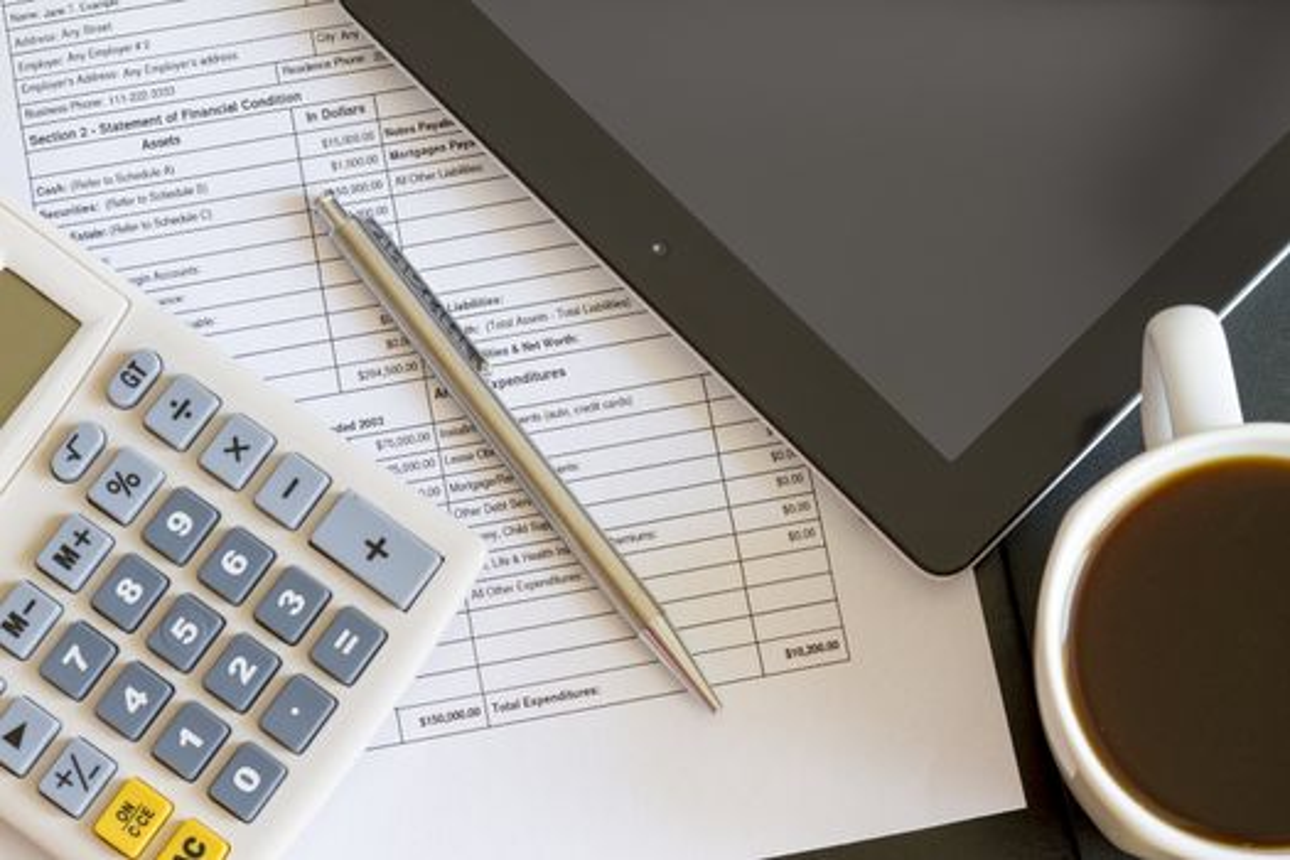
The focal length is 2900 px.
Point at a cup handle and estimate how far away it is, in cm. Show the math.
Pixel: (1188, 377)
Edge pixels: (1185, 433), (1188, 305)
Apparent span = sqrt((1188 - 1185)**2 + (433 - 305)**2) = 128 px
Physical span ~ 2.4 cm
Depth = focal length * physical span / apparent span = 2900 * 2.4 / 128 = 54.4 cm
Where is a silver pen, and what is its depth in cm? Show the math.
Pixel: (502, 428)
Edge pixels: (325, 192), (718, 708)
Apparent span = sqrt((718 - 325)**2 + (708 - 192)**2) = 649 px
Physical span ~ 13.9 cm
Depth = focal length * physical span / apparent span = 2900 * 13.9 / 649 = 62.1 cm
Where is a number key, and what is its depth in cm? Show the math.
Pixel: (185, 632)
Edge pixels: (163, 659), (205, 605)
Apparent span = sqrt((205 - 163)**2 + (659 - 605)**2) = 68 px
Physical span ~ 1.4 cm
Depth = focal length * physical span / apparent span = 2900 * 1.4 / 68 = 59.7 cm
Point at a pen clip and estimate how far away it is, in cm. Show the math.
Pixel: (423, 293)
Edge pixels: (362, 217), (487, 374)
Apparent span = sqrt((487 - 362)**2 + (374 - 217)**2) = 201 px
Physical span ~ 4.3 cm
Depth = focal length * physical span / apparent span = 2900 * 4.3 / 201 = 62.0 cm
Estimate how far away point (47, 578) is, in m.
0.595
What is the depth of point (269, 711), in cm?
58.9
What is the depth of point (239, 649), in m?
0.591
